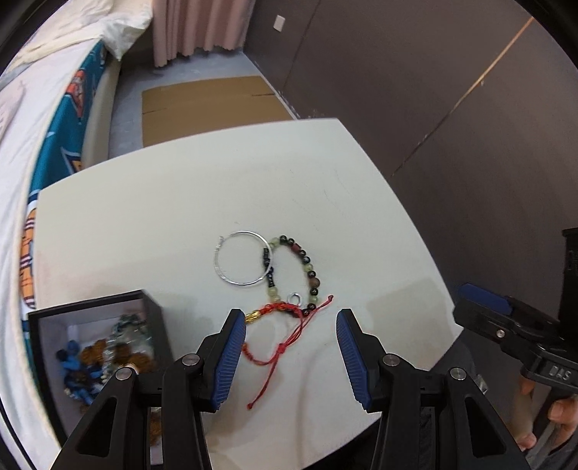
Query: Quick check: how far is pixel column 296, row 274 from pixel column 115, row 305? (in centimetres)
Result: The distance is about 15.3 cm.
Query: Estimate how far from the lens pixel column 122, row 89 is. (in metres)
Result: About 0.867 m from the camera.
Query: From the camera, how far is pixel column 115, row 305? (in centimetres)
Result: It's 11.6 cm away.
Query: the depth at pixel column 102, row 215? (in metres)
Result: Close to 0.179 m.
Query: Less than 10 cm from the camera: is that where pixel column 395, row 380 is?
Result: Yes.
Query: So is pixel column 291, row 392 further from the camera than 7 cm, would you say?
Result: Yes.
